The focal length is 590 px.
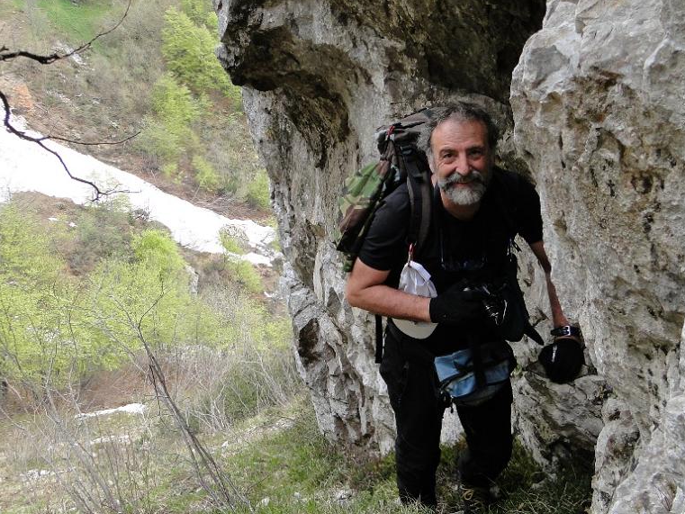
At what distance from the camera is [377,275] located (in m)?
2.63

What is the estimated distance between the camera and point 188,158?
4022cm

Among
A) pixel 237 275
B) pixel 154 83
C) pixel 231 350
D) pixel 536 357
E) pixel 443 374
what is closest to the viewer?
pixel 443 374

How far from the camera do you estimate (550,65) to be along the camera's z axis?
6.55 feet

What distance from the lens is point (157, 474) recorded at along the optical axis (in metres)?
6.97

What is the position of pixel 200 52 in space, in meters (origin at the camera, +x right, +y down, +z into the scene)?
(-10.85, -15.55, 44.90)

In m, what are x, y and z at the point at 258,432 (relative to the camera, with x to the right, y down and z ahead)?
(-1.22, 2.54, 8.48)

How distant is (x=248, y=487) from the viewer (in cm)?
556

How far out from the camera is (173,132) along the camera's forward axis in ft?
129

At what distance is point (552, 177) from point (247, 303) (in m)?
16.5

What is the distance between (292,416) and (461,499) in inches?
218

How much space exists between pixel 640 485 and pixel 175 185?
3733 cm

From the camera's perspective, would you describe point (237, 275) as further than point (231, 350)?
Yes

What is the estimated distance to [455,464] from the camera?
12.3 feet

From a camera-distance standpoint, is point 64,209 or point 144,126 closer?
point 64,209

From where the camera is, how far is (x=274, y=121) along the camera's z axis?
615cm

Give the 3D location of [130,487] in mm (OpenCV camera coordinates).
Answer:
(-1795, 1953, 4919)

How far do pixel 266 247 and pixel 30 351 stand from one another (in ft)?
59.5

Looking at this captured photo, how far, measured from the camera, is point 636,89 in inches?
67.2

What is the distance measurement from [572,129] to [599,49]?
9.8 inches

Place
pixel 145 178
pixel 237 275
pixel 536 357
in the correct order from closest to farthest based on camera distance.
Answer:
pixel 536 357, pixel 237 275, pixel 145 178

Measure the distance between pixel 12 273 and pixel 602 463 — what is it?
1763cm

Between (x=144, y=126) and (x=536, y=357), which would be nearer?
(x=536, y=357)
